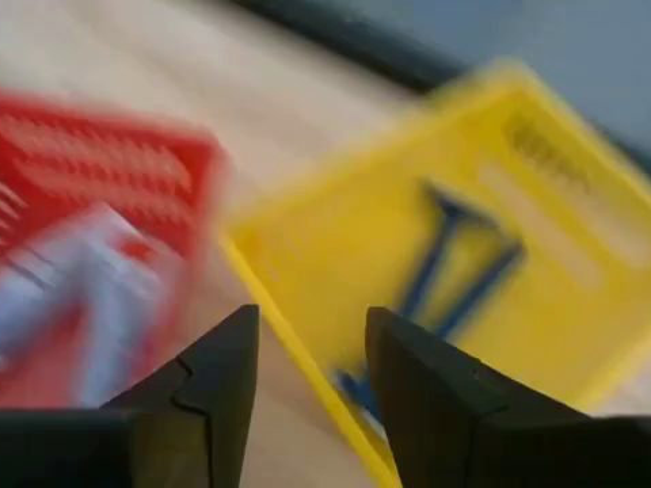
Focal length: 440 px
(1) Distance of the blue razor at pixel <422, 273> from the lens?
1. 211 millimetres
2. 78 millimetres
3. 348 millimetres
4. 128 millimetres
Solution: 1
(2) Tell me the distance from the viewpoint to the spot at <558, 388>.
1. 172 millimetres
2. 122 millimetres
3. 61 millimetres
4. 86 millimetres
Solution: 1
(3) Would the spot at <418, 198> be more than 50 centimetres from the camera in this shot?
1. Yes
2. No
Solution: 2
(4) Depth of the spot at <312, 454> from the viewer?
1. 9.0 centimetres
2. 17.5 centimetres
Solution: 2
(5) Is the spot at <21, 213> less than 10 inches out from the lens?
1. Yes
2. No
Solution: 1
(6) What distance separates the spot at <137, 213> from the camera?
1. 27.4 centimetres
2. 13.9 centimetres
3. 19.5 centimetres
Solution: 3
